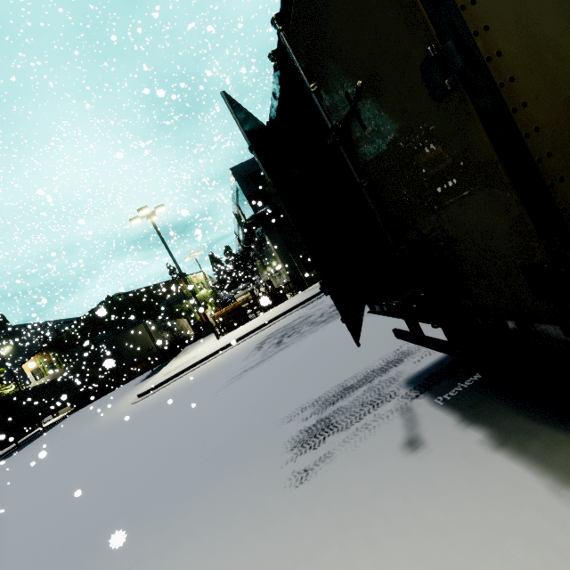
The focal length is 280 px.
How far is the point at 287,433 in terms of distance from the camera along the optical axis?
4312mm

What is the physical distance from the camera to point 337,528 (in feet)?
8.05

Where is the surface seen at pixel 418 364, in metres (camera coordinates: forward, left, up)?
(4.23, -1.97, -1.18)

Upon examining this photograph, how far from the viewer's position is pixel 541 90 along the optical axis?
4.06 ft

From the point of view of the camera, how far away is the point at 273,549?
2.59 metres

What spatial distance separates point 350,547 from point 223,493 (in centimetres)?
211

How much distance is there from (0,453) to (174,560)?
33.2m

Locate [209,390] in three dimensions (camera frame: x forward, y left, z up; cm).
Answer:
(911, 241, -337)

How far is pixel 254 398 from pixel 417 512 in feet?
15.0

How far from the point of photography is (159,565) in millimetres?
3123

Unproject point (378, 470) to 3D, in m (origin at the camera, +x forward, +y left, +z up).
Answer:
(2.81, -0.92, -1.83)

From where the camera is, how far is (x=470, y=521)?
199 centimetres

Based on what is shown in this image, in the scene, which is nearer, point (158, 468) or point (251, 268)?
point (158, 468)

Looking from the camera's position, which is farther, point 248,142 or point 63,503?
point 63,503

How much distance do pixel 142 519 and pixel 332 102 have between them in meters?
5.75

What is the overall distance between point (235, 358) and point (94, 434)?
22.8ft

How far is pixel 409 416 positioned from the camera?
130 inches

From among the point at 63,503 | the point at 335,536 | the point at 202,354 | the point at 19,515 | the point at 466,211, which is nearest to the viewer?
the point at 466,211

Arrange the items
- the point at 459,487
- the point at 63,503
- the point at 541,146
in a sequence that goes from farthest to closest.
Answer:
the point at 63,503 → the point at 459,487 → the point at 541,146

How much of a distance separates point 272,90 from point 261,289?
112 feet

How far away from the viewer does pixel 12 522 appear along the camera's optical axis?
7.00 metres

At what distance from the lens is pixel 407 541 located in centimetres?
207

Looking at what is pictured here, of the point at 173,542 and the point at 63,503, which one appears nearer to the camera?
the point at 173,542
